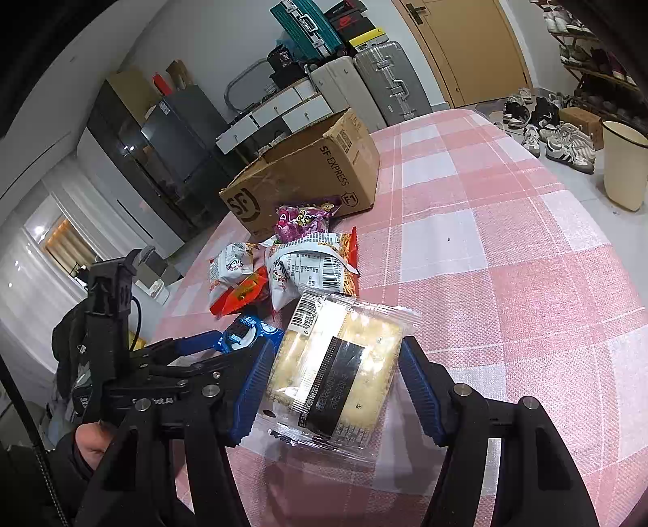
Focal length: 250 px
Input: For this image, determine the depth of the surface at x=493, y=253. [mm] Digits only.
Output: 184
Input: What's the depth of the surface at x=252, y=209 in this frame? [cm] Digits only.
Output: 36.7
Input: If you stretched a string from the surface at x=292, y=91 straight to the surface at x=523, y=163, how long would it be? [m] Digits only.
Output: 2.021
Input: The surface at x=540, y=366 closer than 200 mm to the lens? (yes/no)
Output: Yes.
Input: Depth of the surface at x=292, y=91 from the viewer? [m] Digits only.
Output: 1.577
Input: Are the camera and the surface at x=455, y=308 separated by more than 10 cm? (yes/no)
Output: Yes.
